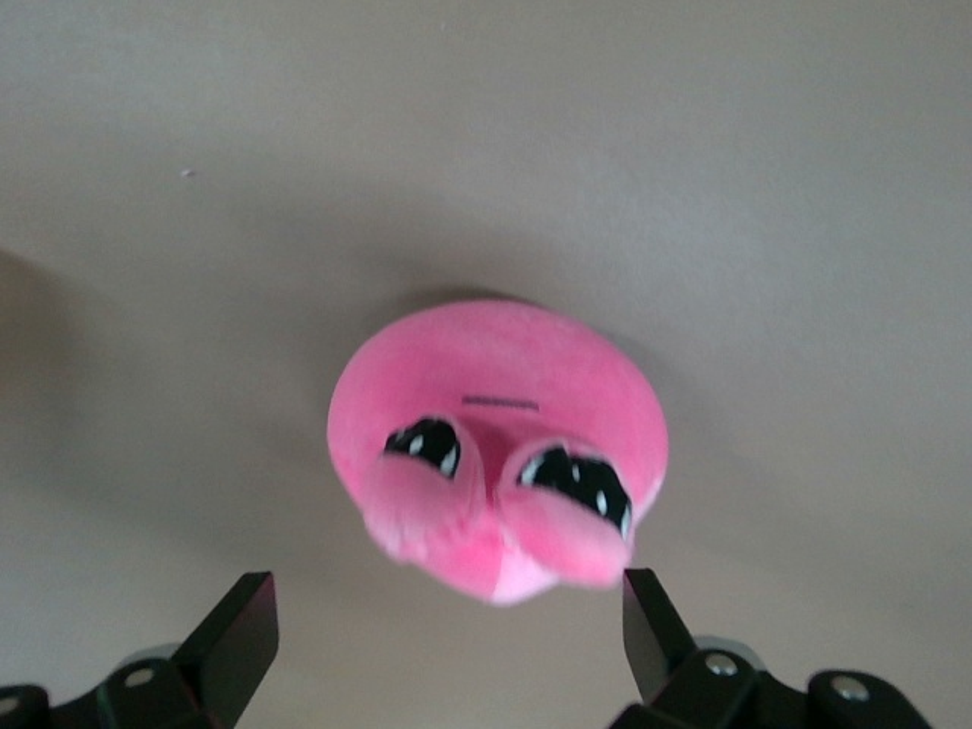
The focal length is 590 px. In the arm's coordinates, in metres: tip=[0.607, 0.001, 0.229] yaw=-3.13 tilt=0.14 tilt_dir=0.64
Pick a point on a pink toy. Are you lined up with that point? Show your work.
Pink toy: pixel (497, 439)
Where the gripper would land: (473, 504)
Offset right in the image ≈ 0.005 m
Offset up in the image ≈ 0.013 m
Image right, in the arm's axes = (cos(yaw), sin(yaw)) = (cos(-3.13), sin(-3.13)) = (-1.000, -0.012)
Image up, in the arm's axes = (-sin(yaw), cos(yaw)) = (0.012, -1.000)
Move = offset right × image right + offset up × image up = 0.005 × (-1.000, -0.012) + 0.013 × (0.012, -1.000) = (-0.005, -0.013) m
Target = tip + move = (0.607, 0.001) + (-0.005, -0.013) = (0.602, -0.012) m
Length of the move = √((-0.005)² + (-0.013)²) = 0.014 m
Lined up (within 0.02 m)? 0.014 < 0.02, so yes
